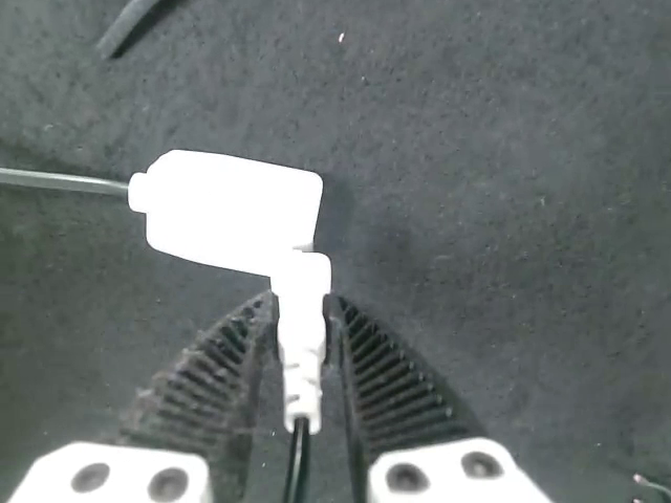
Say whether the spot at pixel (667, 308) is located less than 0.072 m from the camera that shot this. Reply YES or NO.
NO
If you measured from the camera, would the spot at pixel (520, 263) or the spot at pixel (135, 45) be closer?
spot at pixel (135, 45)
what is distance of the spot at pixel (561, 283) to the camera
In m, please. Just the number.
0.160
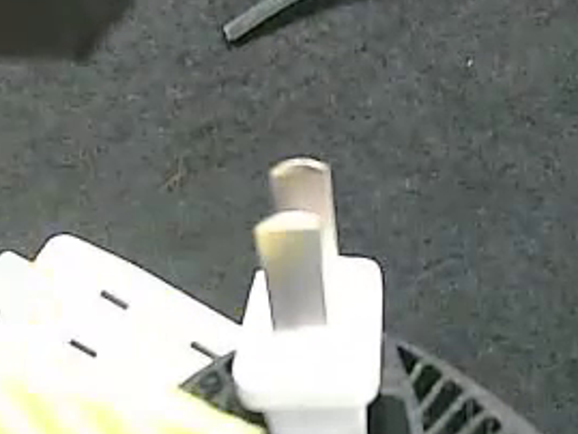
Say whether the spot at pixel (147, 52) is located less than 0.4 m from the camera that shot this. Reply YES or NO.
YES
If you measured from the camera, would the spot at pixel (366, 168) or the spot at pixel (506, 413) be closer?
spot at pixel (506, 413)
what is distance of the spot at pixel (506, 74) to the camera
In m, please. Just the number.
0.262
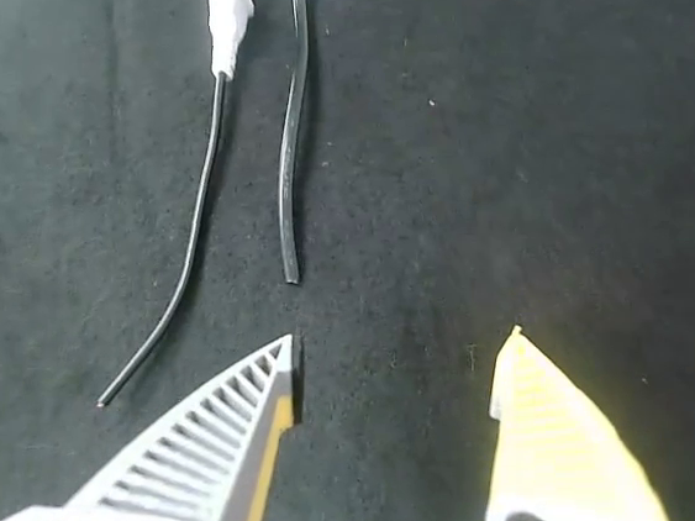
Say whether the spot at pixel (446, 257) is located less than 0.3 m from the camera that shot this. Reply YES or NO.
YES
If you measured from the camera, would the spot at pixel (395, 143) or the spot at pixel (577, 409) be closer?
spot at pixel (577, 409)
what is distance of the spot at pixel (382, 96) to the camera
In m, please. Just the number.
0.207
